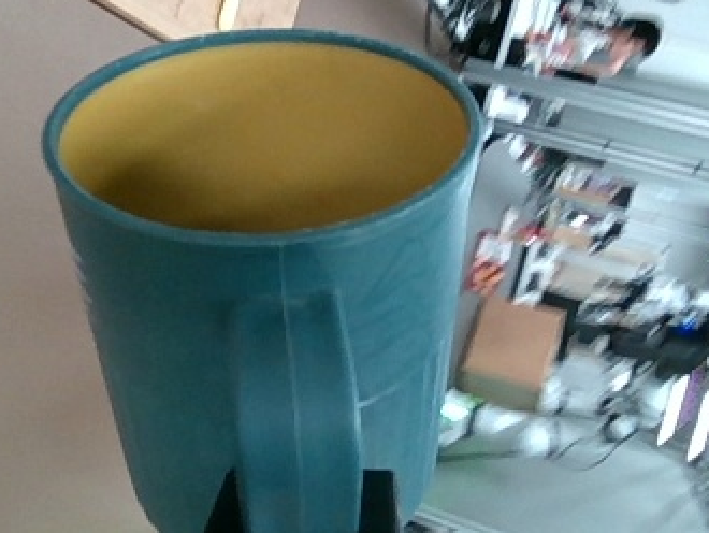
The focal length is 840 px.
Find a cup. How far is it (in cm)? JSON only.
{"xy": [261, 183], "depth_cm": 19.5}
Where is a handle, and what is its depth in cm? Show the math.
Location: (299, 473)
Endpoints: (240, 488), (360, 480)
Span in pixels = √((360 − 240)² + (488 − 480)²) = 120 px
Real span ≈ 1.7 cm
Distance = focal length × real span / span in pixels = 840 × 1.7 / 120 = 11.9 cm
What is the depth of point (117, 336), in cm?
14.3
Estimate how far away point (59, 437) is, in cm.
71.4
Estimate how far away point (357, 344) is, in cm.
13.7
